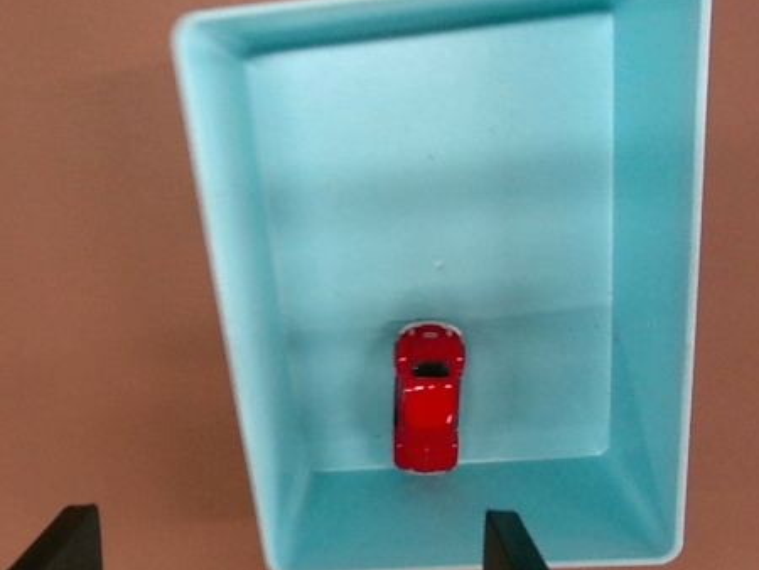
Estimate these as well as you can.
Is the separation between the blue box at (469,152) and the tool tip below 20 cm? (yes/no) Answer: no
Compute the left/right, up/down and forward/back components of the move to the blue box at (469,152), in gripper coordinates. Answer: 9.3 cm right, 11.6 cm up and 25.8 cm forward
